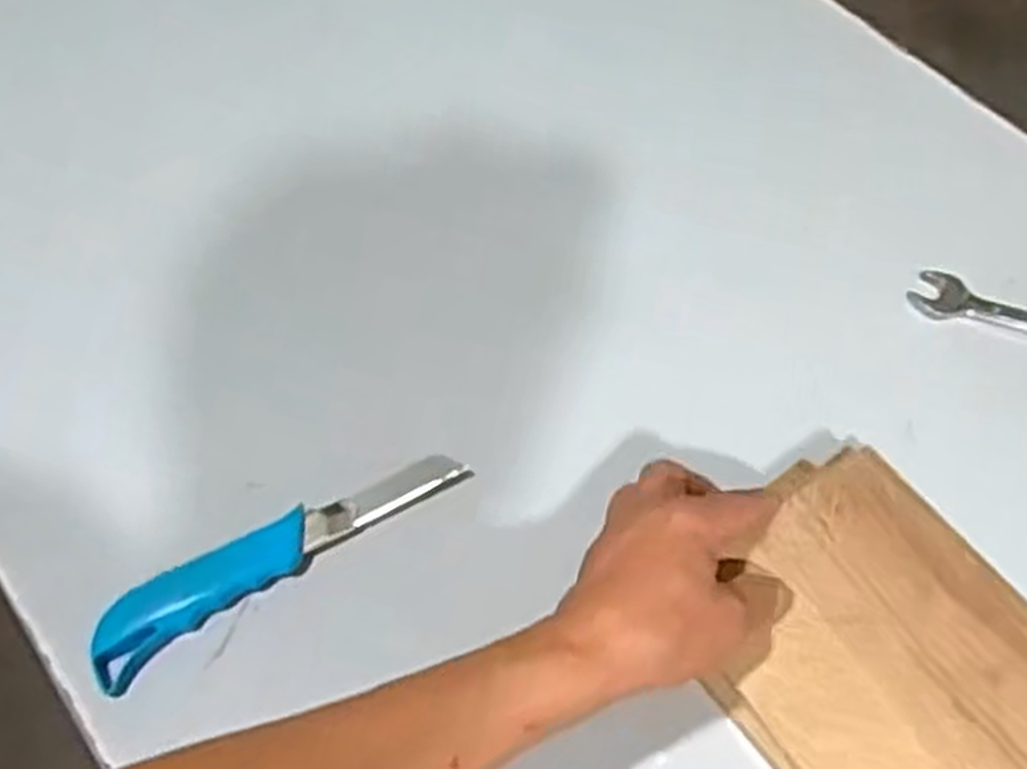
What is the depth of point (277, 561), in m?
0.567
